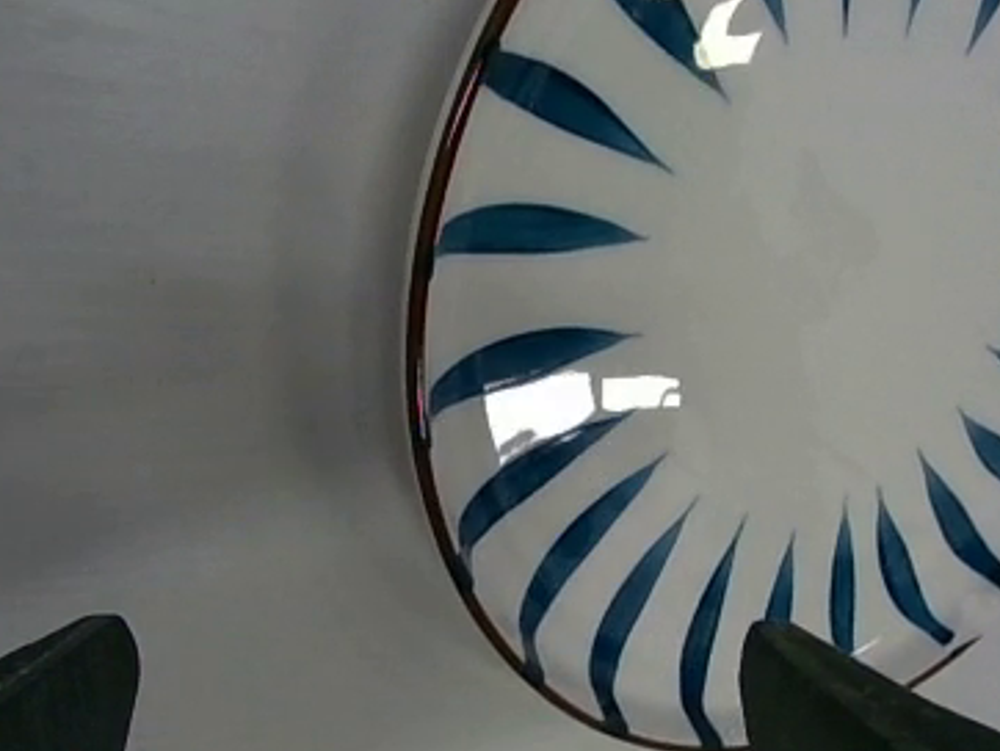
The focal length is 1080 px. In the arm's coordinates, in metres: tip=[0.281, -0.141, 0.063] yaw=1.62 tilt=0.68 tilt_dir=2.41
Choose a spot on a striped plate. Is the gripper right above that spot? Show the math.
Striped plate: at (824, 208)
Where the gripper would land: (314, 520)
Error right in the picture ≈ 0.104 m
Error up in the picture ≈ 0.046 m
Picture right, in the arm's axes = (cos(yaw), sin(yaw)) = (cos(1.62), sin(1.62)) = (-0.049, 0.999)
Picture up, in the arm's axes = (-sin(yaw), cos(yaw)) = (-0.999, -0.049)
Move = error right * picture right + error up * picture up = 0.104 * (-0.049, 0.999) + 0.046 * (-0.999, -0.049) = (-0.051, 0.102) m
New position = tip + move = (0.281, -0.141) + (-0.051, 0.102) = (0.230, -0.039) m
Length of the move = sqrt((-0.051)^2 + 0.102^2) = 0.114 m
Lined up (within 0.02 m)? 0.114 >= 0.02, so no
